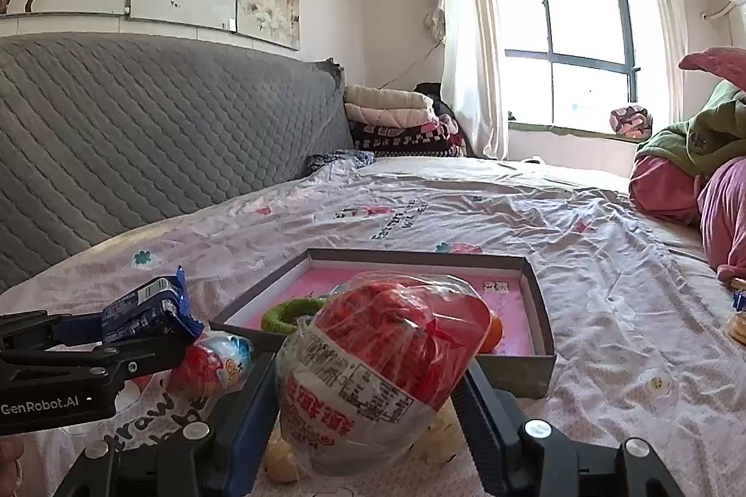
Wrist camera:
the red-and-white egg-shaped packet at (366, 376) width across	0.05 meters
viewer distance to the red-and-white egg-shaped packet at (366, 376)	0.09 meters
